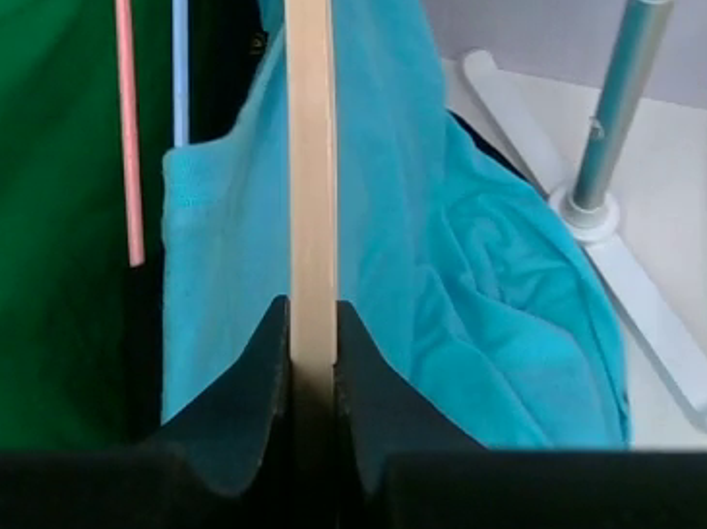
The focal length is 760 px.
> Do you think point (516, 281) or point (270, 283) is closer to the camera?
Point (270, 283).
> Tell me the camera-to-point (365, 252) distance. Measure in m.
0.439 meters.
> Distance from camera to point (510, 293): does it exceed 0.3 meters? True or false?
True.
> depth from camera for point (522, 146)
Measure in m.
0.631 meters.
